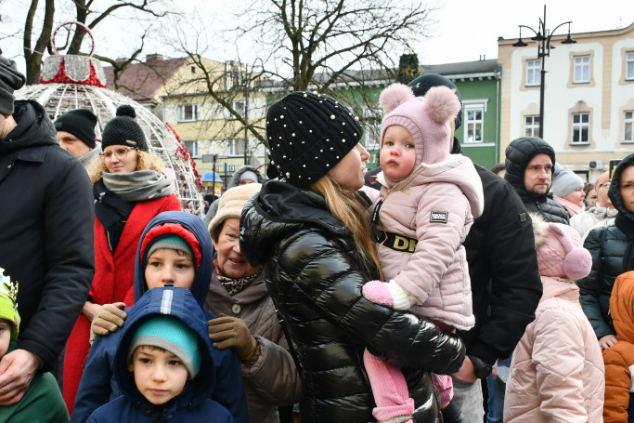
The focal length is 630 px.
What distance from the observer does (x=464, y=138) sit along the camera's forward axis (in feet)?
128

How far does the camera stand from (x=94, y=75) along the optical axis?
774cm

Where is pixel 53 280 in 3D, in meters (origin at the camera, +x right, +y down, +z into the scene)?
(-1.06, 0.28, 2.50)

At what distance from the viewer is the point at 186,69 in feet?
140

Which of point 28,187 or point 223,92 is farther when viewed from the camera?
point 223,92

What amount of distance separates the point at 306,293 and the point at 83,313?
5.95 feet

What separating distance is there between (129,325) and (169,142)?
640cm

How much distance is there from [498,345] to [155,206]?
83.0 inches

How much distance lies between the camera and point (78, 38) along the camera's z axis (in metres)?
16.3

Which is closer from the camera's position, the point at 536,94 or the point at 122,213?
the point at 122,213

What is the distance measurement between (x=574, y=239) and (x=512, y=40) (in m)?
38.5

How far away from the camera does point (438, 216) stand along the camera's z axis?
6.81 feet

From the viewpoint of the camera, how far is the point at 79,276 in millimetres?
2548

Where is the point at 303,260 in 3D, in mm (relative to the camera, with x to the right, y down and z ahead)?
(-41, 146, 1858)

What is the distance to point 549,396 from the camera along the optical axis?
2.92 m

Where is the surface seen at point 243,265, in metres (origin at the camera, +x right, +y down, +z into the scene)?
(-0.33, 0.24, 2.84)

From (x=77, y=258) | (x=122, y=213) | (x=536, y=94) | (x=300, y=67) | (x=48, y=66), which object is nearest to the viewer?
(x=77, y=258)

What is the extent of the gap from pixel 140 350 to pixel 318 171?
823mm

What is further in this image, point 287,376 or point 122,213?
point 122,213

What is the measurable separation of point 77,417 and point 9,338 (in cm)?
43

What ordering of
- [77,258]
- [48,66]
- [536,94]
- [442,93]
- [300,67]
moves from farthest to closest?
[536,94] → [300,67] → [48,66] → [77,258] → [442,93]

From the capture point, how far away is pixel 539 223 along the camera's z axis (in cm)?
311

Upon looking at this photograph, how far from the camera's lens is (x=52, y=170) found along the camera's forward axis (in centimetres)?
258
